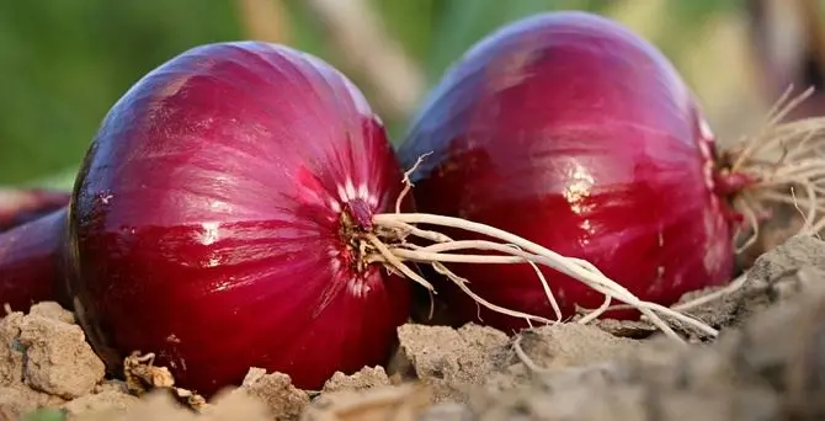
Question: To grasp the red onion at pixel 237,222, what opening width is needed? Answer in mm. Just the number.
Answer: 70

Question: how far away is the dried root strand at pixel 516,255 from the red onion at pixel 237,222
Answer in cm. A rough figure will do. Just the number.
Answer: 6

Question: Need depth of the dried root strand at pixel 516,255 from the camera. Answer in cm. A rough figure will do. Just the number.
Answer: 37

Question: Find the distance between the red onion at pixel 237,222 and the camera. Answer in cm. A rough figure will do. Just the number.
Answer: 34

